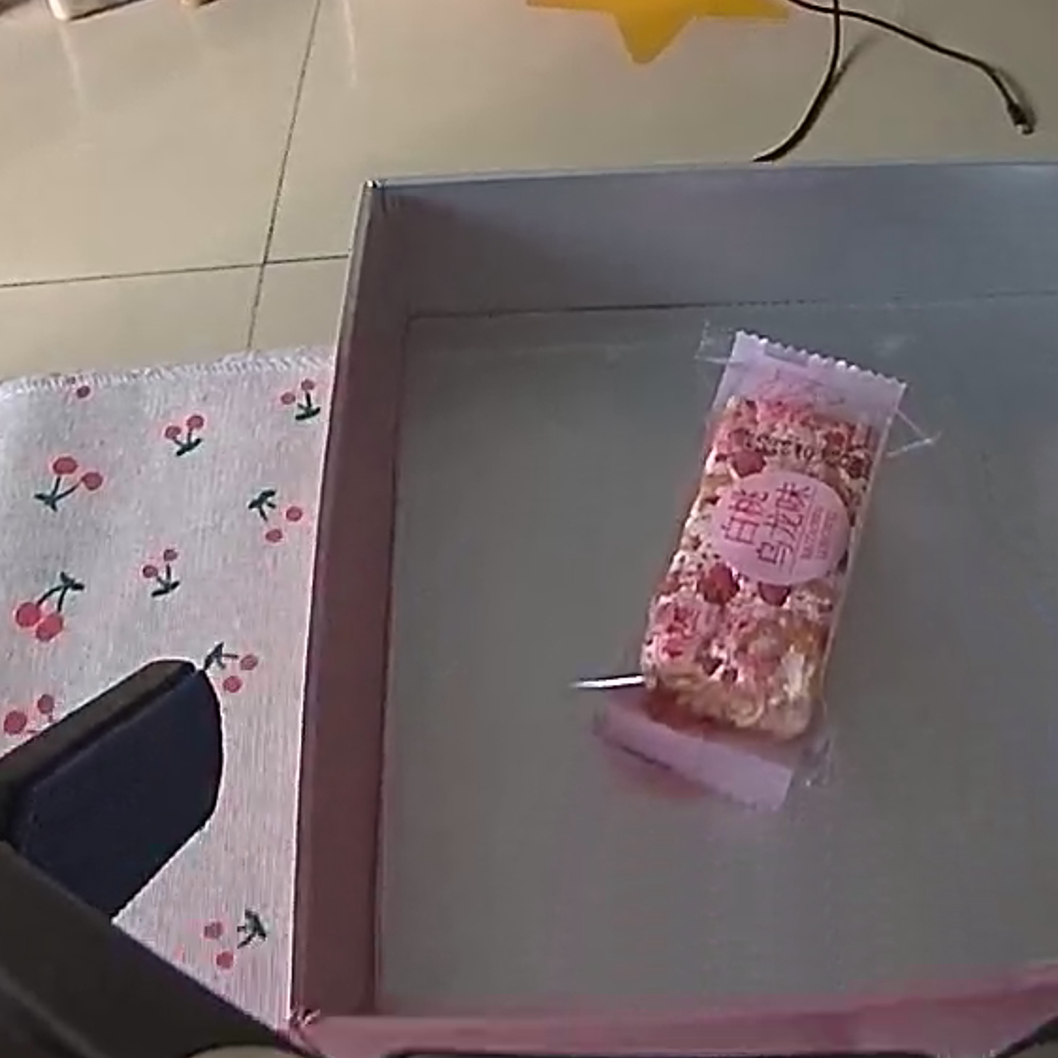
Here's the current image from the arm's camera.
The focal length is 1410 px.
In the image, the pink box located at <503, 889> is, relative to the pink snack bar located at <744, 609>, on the left.
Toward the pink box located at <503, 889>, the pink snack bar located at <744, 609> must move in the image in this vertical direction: down.
